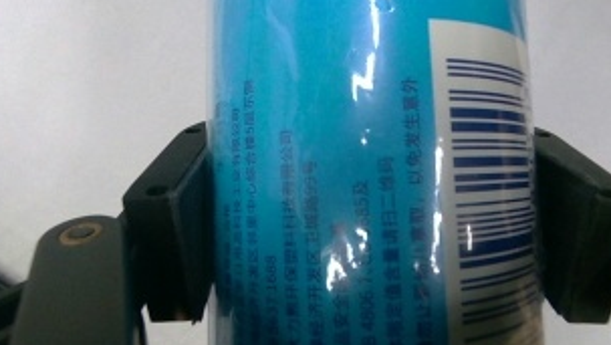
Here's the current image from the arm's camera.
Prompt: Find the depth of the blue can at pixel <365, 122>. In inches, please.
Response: 2.7 inches.

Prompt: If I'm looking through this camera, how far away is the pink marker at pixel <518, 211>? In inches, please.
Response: I'd need a view that shows the pink marker, and this one doesn't.

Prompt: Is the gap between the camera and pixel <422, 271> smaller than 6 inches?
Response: Yes.

